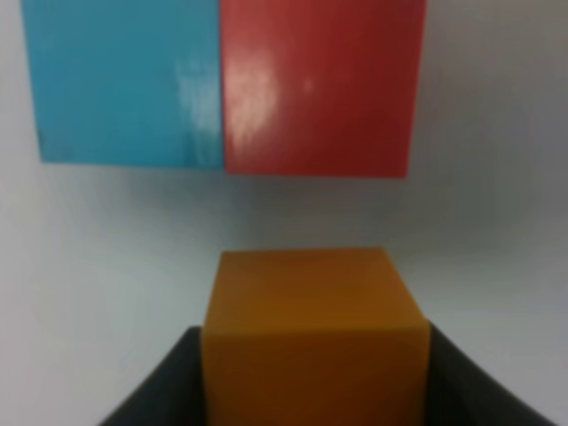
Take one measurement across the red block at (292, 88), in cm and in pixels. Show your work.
True size ≈ 3.9 cm
Edges: (224, 88), (416, 88)
Apparent size = 416 - 224 = 192 px
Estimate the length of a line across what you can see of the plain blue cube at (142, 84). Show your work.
True size ≈ 3.9 cm
Edges: (32, 84), (219, 84)
Apparent size = 219 - 32 = 187 px
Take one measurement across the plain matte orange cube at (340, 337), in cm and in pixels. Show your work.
True size ≈ 4.1 cm
Edges: (202, 337), (429, 337)
Apparent size = 429 - 202 = 227 px
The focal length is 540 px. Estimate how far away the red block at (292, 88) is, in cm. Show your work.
Distance = focal length × true size / apparent size = 540 × 3.9 / 192 = 11.0 cm
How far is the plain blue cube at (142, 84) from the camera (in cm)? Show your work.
Distance = focal length × true size / apparent size = 540 × 3.9 / 187 = 11.3 cm
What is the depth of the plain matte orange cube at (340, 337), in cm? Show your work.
Distance = focal length × true size / apparent size = 540 × 4.1 / 227 = 9.8 cm
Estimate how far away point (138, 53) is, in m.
0.112
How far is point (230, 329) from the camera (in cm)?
9.7
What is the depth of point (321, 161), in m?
0.115
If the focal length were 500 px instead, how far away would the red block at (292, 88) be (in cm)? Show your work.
Distance = focal length × true size / apparent size = 500 × 3.9 / 192 = 10.2 cm
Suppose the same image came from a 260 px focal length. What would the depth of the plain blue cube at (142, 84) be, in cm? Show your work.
Distance = focal length × true size / apparent size = 260 × 3.9 / 187 = 5.4 cm
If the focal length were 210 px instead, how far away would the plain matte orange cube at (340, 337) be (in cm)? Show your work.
Distance = focal length × true size / apparent size = 210 × 4.1 / 227 = 3.8 cm
